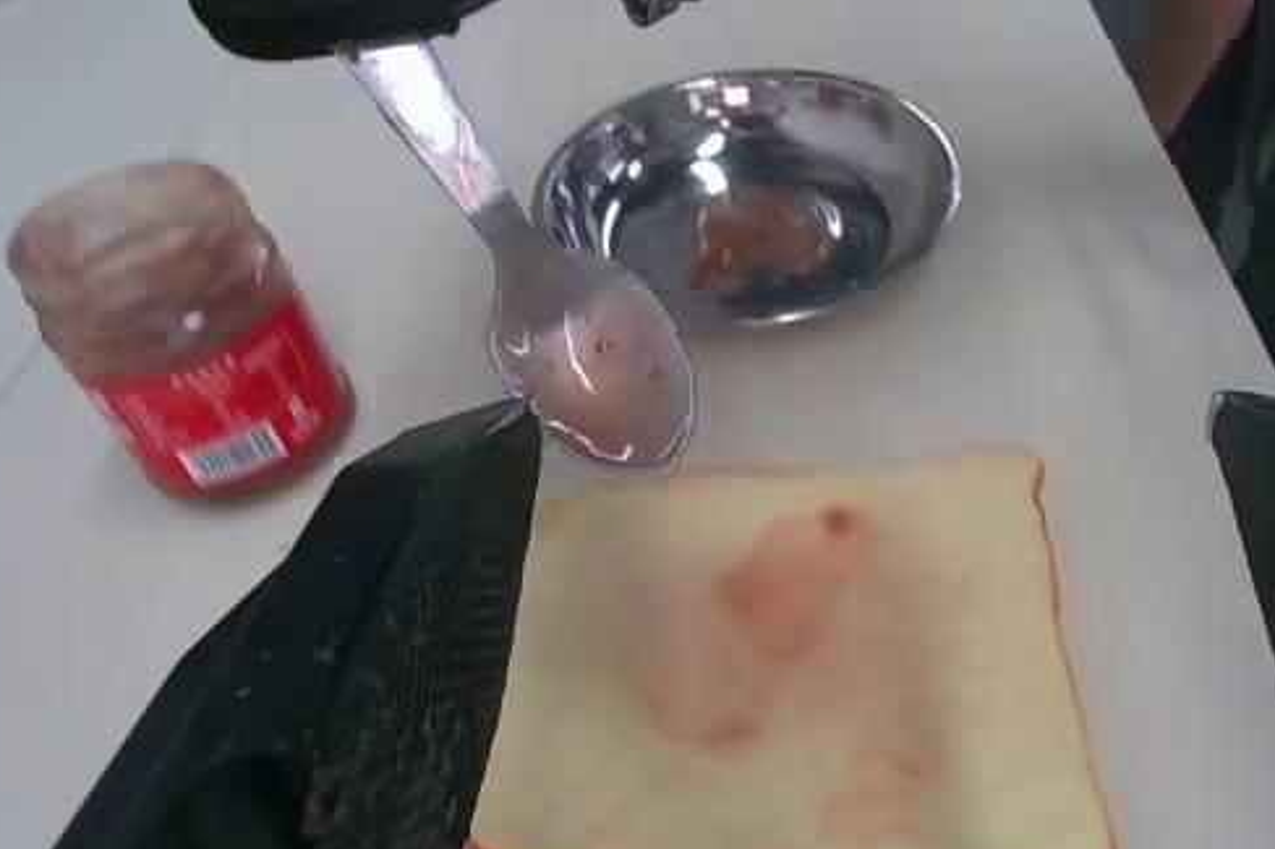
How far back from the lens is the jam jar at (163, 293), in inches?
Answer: Around 9.4in.
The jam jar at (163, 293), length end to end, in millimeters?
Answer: Around 88mm.
